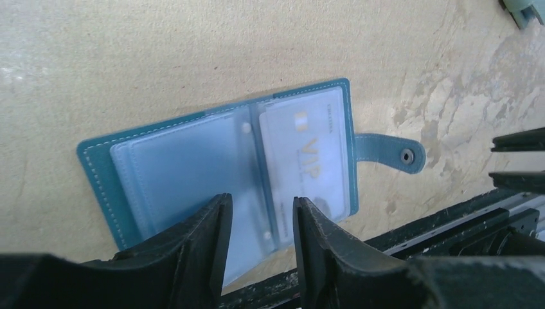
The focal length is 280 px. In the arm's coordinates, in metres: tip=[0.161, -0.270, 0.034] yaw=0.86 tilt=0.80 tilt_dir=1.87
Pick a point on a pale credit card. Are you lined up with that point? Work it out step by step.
Pale credit card: at (301, 121)
Where the gripper would land, going straight down: (249, 193)
Gap right in the picture ~ 0.033 m
Gap up in the picture ~ 0.040 m
Picture right, in the arm's axes = (cos(yaw), sin(yaw)) = (cos(0.86), sin(0.86)) = (0.652, 0.758)
Picture up, in the arm's axes = (-sin(yaw), cos(yaw)) = (-0.758, 0.652)
Move = gap right * picture right + gap up * picture up = 0.033 * (0.652, 0.758) + 0.040 * (-0.758, 0.652) = (-0.009, 0.051) m
Target = tip + move = (0.161, -0.270) + (-0.009, 0.051) = (0.152, -0.219) m
Length of the move = sqrt((-0.009)**2 + 0.051**2) = 0.052 m
Lined up (within 0.02 m)? 0.052 >= 0.02, so no
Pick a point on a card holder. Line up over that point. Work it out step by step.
Card holder: at (271, 148)
Where the gripper would land, going straight down: (249, 193)
Gap right in the picture ~ 0.013 m
Gap up in the picture ~ 0.026 m
Picture right, in the arm's axes = (cos(yaw), sin(yaw)) = (cos(0.86), sin(0.86)) = (0.652, 0.758)
Picture up, in the arm's axes = (-sin(yaw), cos(yaw)) = (-0.758, 0.652)
Move = gap right * picture right + gap up * picture up = 0.013 * (0.652, 0.758) + 0.026 * (-0.758, 0.652) = (-0.011, 0.027) m
Target = tip + move = (0.161, -0.270) + (-0.011, 0.027) = (0.150, -0.243) m
Length of the move = sqrt((-0.011)**2 + 0.027**2) = 0.029 m
Lined up to begin with (within 0.02 m)? 0.029 >= 0.02, so no
